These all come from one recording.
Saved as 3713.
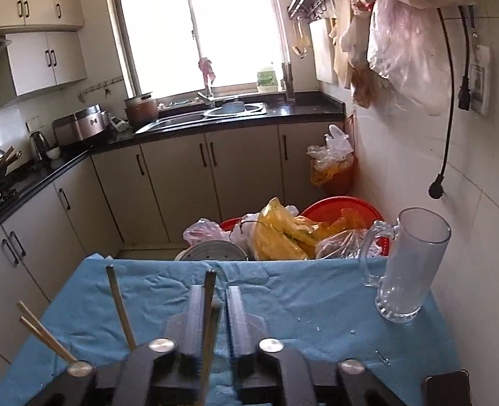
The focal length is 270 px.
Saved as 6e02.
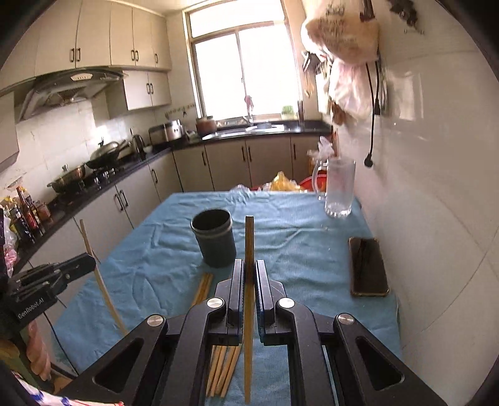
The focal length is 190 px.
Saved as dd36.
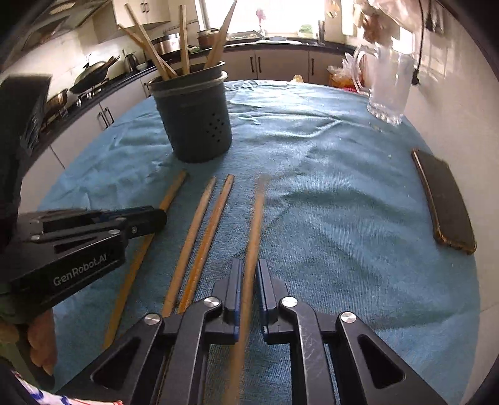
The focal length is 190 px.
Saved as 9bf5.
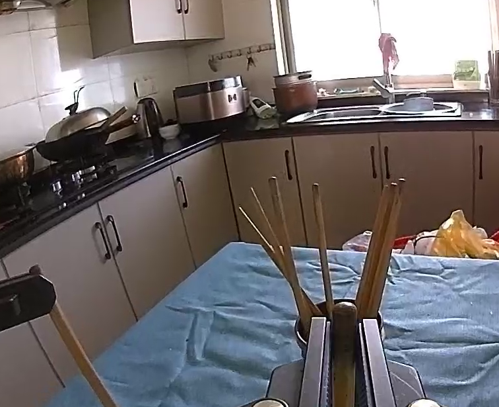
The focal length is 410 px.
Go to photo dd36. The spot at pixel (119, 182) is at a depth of 21 cm.
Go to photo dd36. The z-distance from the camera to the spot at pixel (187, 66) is 16 cm.
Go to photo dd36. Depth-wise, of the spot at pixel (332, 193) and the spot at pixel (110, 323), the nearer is the spot at pixel (110, 323).
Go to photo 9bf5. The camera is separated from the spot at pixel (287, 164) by 174 cm.
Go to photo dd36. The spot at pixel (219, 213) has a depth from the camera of 16 cm.
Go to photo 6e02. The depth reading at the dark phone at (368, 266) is 32 cm.
